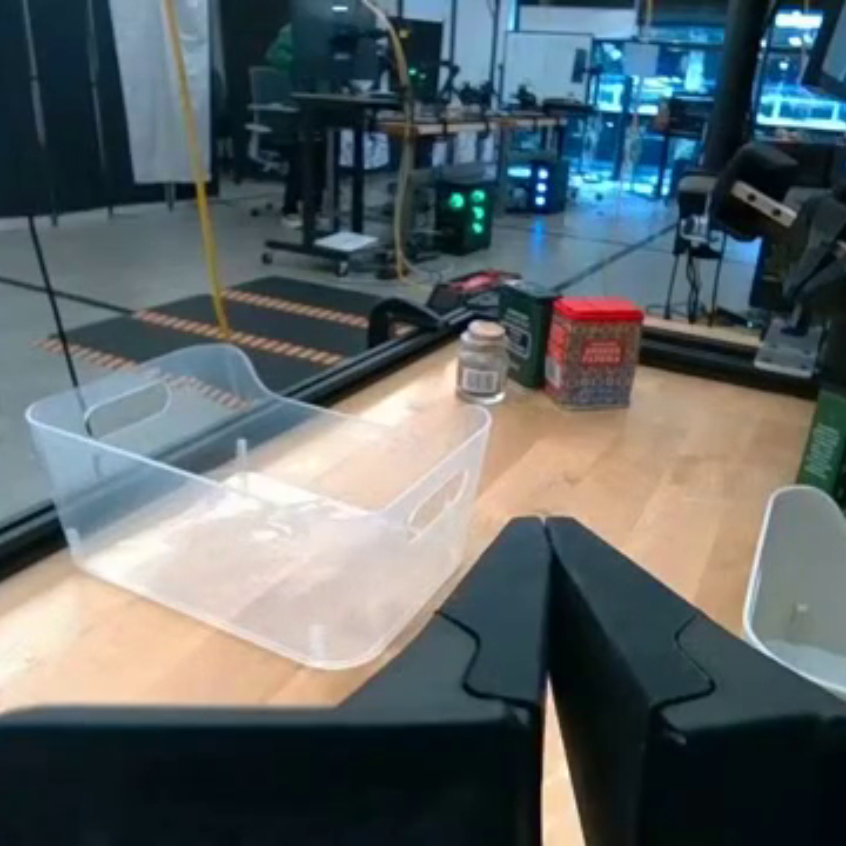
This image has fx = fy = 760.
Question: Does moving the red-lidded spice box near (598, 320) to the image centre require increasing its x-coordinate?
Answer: No.

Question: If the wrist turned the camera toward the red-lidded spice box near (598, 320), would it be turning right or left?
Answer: Right.

